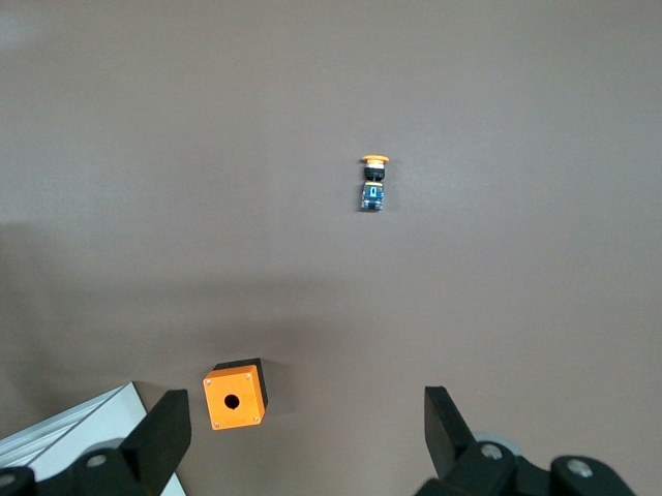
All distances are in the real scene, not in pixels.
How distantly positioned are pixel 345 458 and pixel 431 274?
12.93 inches

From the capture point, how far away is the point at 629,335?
2.023 ft

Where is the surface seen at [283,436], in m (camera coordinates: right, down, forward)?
(-0.080, 0.302, 0.643)

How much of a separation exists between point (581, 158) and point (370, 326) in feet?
1.335

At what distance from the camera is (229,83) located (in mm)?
598

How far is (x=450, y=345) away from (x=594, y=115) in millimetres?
408

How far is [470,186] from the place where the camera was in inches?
23.75

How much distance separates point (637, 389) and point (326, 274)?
0.522 m

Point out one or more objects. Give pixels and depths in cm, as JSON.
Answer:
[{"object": "orange-capped button", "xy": [372, 185], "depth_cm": 57.2}]

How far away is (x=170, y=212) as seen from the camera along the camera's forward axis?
61.6cm

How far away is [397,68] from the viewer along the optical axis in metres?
0.591

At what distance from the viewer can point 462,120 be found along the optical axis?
0.595m

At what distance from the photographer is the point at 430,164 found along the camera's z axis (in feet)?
1.975

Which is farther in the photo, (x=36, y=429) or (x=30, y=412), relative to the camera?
(x=30, y=412)

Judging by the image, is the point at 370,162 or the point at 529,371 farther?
the point at 529,371

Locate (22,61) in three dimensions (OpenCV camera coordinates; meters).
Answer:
(-0.471, -0.285, 0.601)

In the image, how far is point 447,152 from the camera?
0.600m
